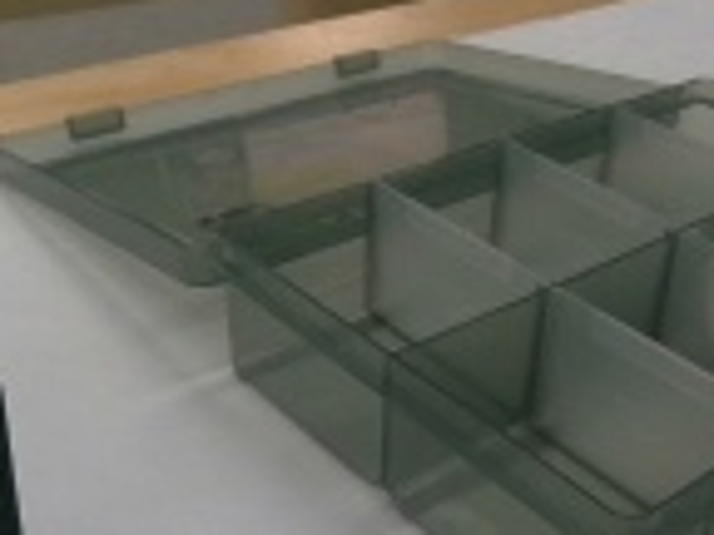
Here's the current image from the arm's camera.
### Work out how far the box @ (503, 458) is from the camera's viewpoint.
The depth is 197 millimeters.

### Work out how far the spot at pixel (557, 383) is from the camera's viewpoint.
The depth is 251 millimeters.

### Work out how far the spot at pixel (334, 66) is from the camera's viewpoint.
The depth is 451 millimeters.

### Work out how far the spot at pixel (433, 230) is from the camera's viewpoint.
The depth is 274 millimeters.

